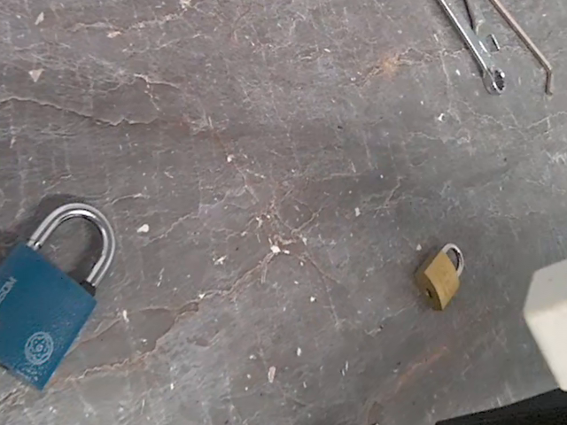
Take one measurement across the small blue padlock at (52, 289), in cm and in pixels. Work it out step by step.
True size ≈ 3.6 cm
Opposite edges: (6, 258), (89, 314)
Size in the image = sqrt((89 - 6)^2 + (314 - 258)^2) = 100 px
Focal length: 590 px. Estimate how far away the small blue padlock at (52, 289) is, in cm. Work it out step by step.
Distance = focal length * true size / size in the image = 590 * 3.6 / 100 = 21.2 cm
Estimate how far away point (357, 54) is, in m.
0.378
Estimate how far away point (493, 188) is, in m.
0.430
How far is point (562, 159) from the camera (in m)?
0.503
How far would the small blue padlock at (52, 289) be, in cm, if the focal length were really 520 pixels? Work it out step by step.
Distance = focal length * true size / size in the image = 520 * 3.6 / 100 = 18.7 cm
